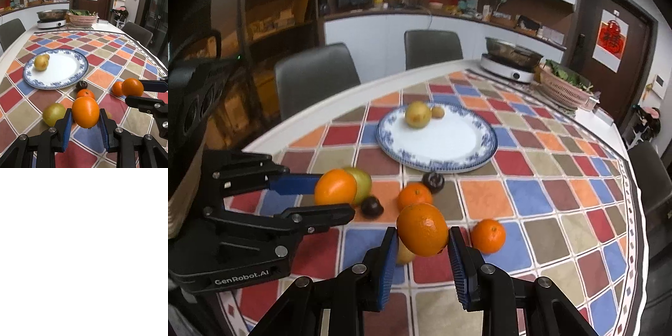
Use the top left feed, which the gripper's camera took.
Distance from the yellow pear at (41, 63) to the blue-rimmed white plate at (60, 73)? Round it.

0.07 metres

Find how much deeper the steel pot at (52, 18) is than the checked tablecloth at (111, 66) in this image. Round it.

0.27 metres

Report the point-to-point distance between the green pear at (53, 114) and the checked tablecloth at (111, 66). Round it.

0.27 metres

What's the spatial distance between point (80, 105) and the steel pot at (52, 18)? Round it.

0.77 metres

